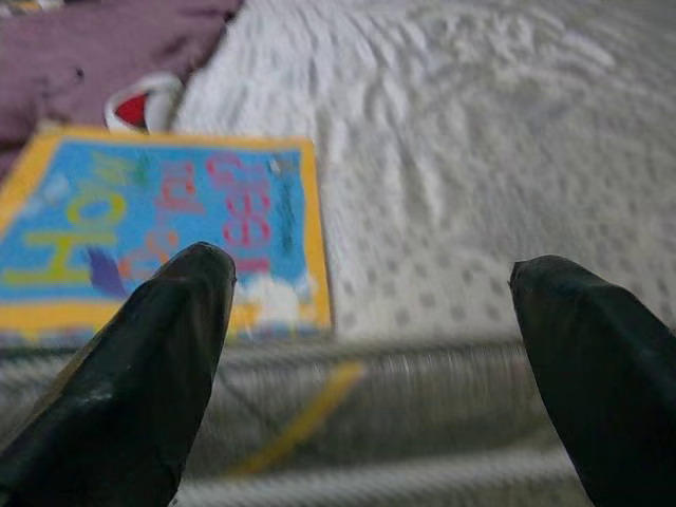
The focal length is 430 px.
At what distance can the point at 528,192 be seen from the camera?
11.88 inches

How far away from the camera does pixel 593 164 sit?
12.97 inches

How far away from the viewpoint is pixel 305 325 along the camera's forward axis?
0.210m

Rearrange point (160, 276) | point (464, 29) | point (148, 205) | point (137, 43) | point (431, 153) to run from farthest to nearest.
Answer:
point (464, 29), point (137, 43), point (431, 153), point (148, 205), point (160, 276)

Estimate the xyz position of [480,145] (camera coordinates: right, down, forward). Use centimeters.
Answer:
(11.6, -8.5, 35.1)

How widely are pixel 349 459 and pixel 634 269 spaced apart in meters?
0.192

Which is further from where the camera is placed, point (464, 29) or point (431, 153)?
point (464, 29)

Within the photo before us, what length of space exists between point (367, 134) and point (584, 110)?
0.212 m

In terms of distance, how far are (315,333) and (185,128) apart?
0.242 metres

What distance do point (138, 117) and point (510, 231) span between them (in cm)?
28.8

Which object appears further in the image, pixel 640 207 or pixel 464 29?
pixel 464 29

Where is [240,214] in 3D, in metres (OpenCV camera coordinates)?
(-0.059, -0.020, 0.259)

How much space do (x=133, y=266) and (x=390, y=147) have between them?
0.214 m

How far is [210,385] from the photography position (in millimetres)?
88

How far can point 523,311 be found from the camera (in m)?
0.098

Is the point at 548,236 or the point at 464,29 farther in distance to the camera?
the point at 464,29

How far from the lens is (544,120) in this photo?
1.259ft

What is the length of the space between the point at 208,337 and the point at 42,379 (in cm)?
15.4

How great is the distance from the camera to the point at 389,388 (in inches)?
8.03

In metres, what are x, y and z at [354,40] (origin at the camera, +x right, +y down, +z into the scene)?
(0.021, -0.263, 0.543)

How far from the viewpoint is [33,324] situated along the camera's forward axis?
19.5 cm

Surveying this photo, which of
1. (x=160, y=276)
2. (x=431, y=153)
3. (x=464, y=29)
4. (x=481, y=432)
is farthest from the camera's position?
(x=464, y=29)

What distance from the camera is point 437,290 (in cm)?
23.2
